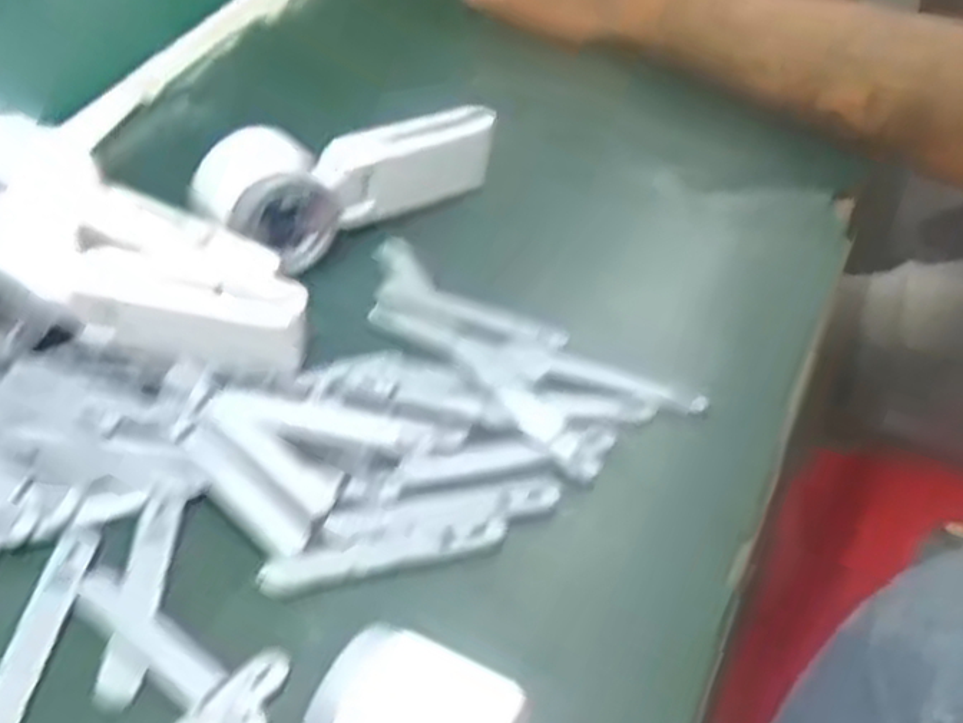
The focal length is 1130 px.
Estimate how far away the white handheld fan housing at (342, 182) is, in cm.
57.9
